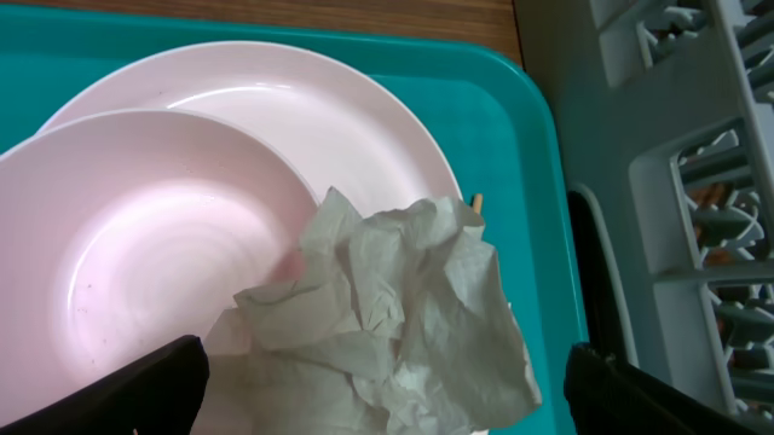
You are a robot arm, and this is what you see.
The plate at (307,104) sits 13 centimeters from the gripper's fingertips.
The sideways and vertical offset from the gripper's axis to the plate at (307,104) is 4 centimeters left and 4 centimeters up.
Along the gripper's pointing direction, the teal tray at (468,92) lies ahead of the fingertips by 16 centimeters.
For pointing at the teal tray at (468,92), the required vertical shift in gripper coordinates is up.
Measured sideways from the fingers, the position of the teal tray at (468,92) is 5 centimeters right.
